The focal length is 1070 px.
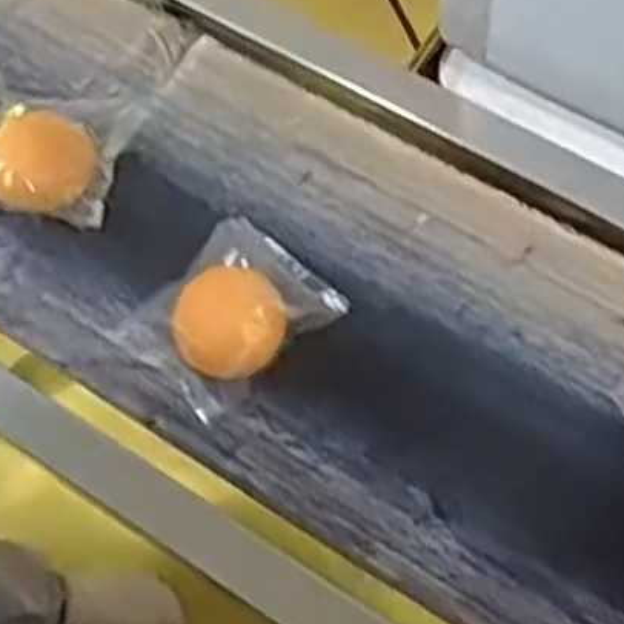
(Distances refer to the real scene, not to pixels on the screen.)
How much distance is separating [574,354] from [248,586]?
27.8cm

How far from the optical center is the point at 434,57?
1.049m

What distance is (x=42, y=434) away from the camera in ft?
2.552

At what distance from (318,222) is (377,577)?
26.7 cm

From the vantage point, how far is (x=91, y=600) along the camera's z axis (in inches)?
53.40

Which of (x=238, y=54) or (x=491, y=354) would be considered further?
(x=238, y=54)

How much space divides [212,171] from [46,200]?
12.7 centimetres

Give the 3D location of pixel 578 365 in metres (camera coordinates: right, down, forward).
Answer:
(0.191, 0.038, 0.760)

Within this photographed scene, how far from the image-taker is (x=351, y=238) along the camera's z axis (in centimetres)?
81.2

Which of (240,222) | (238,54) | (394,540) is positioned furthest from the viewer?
(238,54)

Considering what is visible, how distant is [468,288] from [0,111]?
1.275ft

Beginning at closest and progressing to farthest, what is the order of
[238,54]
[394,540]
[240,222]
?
[394,540] → [240,222] → [238,54]

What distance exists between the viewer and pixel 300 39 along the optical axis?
0.894 metres

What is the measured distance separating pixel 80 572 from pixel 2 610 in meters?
0.217

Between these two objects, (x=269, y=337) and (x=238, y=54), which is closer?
(x=269, y=337)

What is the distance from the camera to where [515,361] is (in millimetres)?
769

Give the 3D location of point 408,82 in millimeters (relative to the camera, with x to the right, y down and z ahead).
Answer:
(78, -186, 858)

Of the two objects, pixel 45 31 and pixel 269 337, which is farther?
pixel 45 31

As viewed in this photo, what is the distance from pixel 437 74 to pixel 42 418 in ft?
1.731

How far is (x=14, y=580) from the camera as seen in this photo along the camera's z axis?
1222 mm

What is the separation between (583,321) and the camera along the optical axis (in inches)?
30.46

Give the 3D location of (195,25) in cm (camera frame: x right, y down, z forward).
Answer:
(-9.7, -24.0, 89.5)

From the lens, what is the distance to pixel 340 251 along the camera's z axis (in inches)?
31.79
